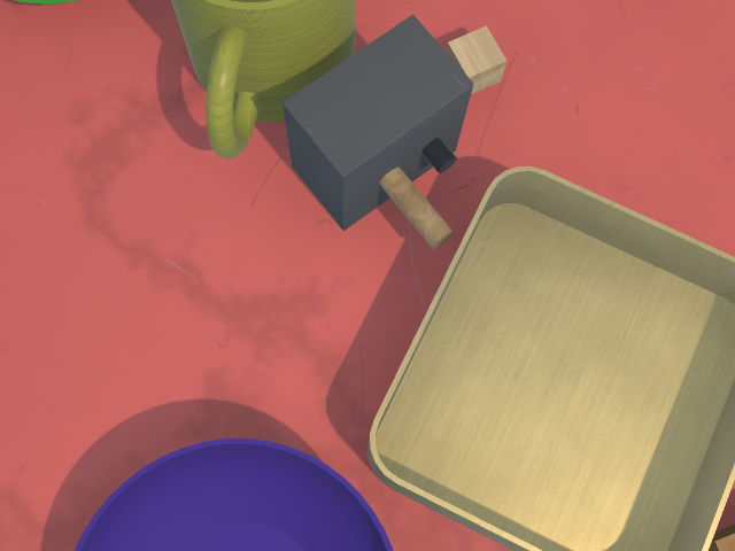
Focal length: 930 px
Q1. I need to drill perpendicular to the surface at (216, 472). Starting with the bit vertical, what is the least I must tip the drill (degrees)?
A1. 53

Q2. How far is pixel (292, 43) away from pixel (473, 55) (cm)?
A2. 9.0

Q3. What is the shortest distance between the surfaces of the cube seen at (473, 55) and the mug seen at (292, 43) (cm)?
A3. 4.1

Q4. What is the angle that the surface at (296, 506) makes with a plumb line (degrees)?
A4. 48

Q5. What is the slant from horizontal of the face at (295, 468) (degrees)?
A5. 63

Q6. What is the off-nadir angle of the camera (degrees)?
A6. 16

